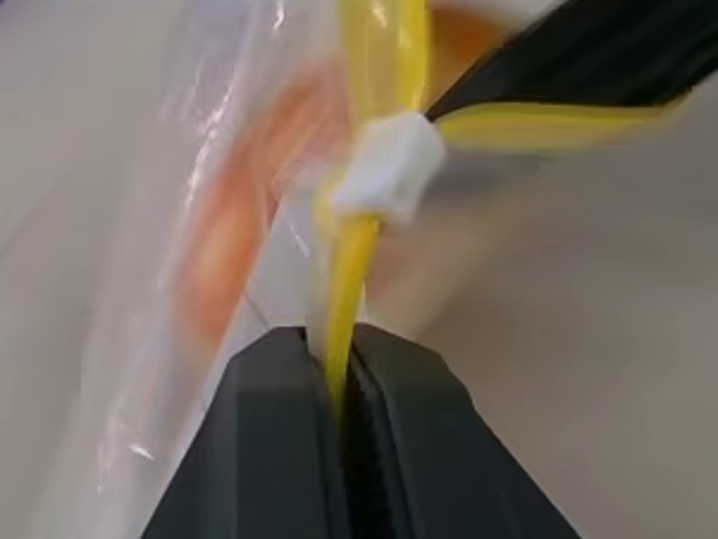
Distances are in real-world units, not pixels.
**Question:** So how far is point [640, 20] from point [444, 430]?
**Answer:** 114 mm.

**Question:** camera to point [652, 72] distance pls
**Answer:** 169 mm.

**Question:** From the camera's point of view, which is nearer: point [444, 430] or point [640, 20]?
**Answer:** Point [444, 430].

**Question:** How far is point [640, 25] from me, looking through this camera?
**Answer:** 166 mm.

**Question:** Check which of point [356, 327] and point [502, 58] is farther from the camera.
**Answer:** Point [502, 58].

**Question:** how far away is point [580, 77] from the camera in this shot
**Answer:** 166 mm.

